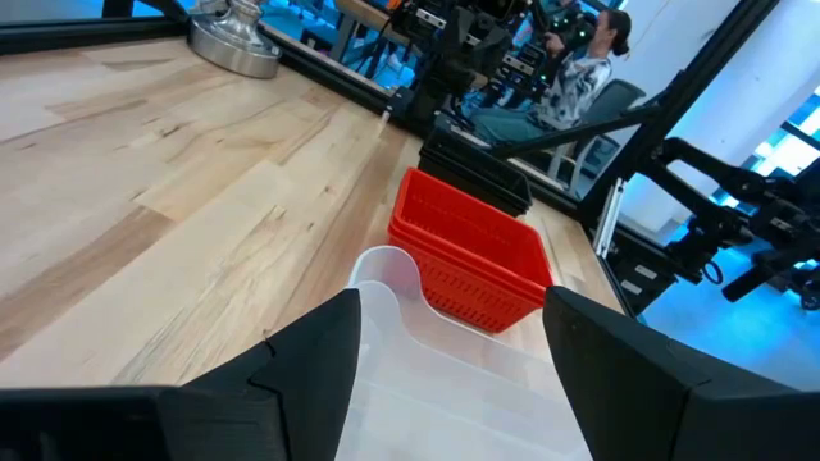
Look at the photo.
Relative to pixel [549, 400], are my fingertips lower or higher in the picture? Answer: Higher
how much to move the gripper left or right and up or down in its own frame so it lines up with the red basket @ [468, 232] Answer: 4.6 centimetres to the right and 9.3 centimetres down
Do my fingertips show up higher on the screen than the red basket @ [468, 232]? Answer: No
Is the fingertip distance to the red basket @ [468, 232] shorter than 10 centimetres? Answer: No
